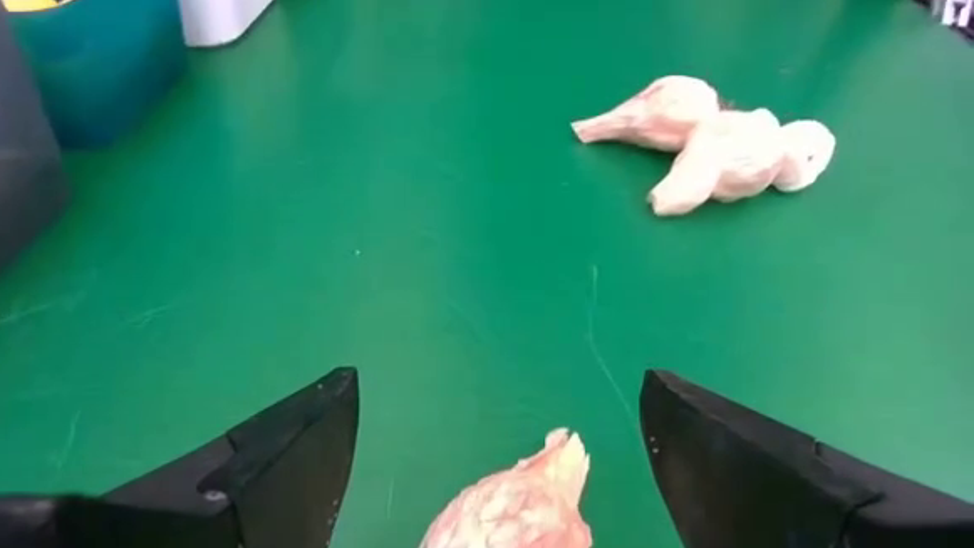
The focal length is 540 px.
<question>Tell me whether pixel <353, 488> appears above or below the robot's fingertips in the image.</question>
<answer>Below.</answer>
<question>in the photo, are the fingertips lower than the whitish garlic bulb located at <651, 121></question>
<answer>Yes.</answer>
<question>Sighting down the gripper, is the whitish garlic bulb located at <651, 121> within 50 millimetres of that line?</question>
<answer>No</answer>
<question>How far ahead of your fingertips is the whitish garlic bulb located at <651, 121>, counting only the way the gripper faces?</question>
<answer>Roughly 7.7 inches.</answer>
